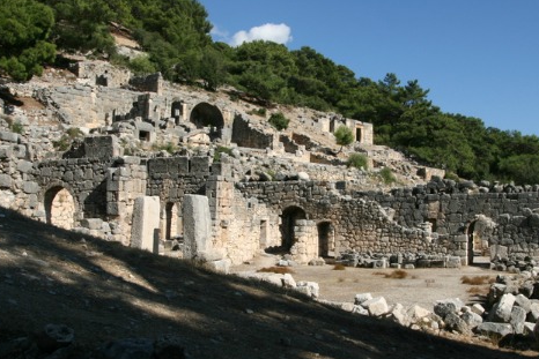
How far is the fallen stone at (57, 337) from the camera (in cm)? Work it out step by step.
Endpoints: (35, 338), (74, 338)
True size ≈ 27.5 cm
Size in the image = 74 − 35 = 39 px
Focal length ≈ 610 px
Depth = focal length × true size ÷ size in the image = 610 × 27.5 ÷ 39 = 430.1 cm
